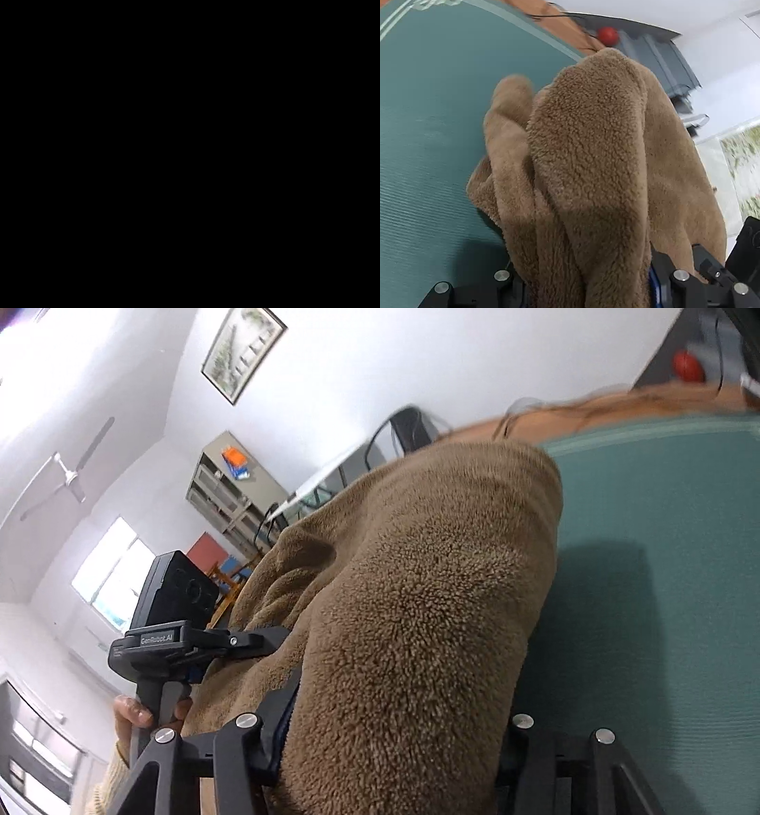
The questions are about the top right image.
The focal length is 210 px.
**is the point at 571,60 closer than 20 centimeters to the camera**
no

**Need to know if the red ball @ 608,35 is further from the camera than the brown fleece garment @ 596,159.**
yes

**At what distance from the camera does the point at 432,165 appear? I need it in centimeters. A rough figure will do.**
12 centimeters

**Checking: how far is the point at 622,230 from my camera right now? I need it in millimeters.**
68 millimeters

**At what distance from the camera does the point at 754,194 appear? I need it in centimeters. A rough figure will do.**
97 centimeters

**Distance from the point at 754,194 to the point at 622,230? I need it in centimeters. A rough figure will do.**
150 centimeters

